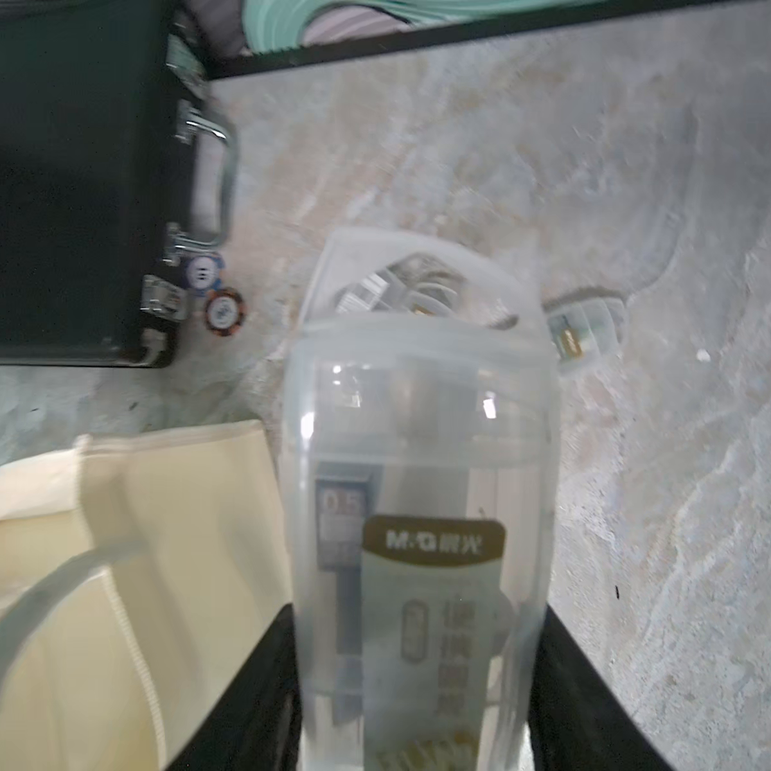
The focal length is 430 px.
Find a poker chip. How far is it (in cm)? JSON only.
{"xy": [227, 306], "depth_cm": 38.9}
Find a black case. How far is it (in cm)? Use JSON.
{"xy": [69, 194], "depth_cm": 36.3}
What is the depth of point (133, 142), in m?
0.36
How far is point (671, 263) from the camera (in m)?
0.33
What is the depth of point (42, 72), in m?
0.39
